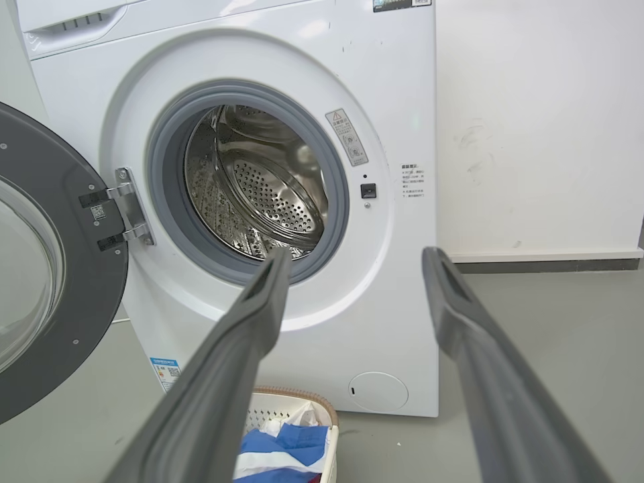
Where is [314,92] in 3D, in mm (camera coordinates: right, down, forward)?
(-10, -202, 445)

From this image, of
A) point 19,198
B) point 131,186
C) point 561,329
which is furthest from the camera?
point 561,329

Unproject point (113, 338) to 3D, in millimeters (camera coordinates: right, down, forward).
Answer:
(-668, 311, 1109)

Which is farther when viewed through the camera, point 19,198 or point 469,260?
point 469,260

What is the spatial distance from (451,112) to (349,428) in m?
0.864

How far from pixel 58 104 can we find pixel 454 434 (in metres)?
0.892

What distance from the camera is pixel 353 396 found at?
0.647m

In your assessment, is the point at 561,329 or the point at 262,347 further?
the point at 561,329

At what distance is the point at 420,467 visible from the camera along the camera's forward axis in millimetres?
573

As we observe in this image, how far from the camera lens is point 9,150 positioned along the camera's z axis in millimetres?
455

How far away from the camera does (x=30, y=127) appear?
0.467m

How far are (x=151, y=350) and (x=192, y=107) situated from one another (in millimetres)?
519

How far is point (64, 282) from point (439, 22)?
1.011 metres

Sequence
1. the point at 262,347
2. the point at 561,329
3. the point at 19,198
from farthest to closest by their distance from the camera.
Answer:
the point at 561,329 > the point at 19,198 > the point at 262,347

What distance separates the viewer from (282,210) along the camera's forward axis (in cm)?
95.0

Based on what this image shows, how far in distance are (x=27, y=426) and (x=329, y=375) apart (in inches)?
30.36

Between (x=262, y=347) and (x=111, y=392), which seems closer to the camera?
(x=262, y=347)

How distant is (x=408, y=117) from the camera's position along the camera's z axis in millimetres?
409

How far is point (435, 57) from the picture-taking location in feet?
1.229

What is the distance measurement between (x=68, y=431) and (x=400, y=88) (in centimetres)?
100.8

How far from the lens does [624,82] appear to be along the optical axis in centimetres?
77.6

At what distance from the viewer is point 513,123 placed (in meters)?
0.893

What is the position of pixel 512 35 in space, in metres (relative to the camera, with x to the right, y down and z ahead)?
(0.502, -0.547, 0.810)
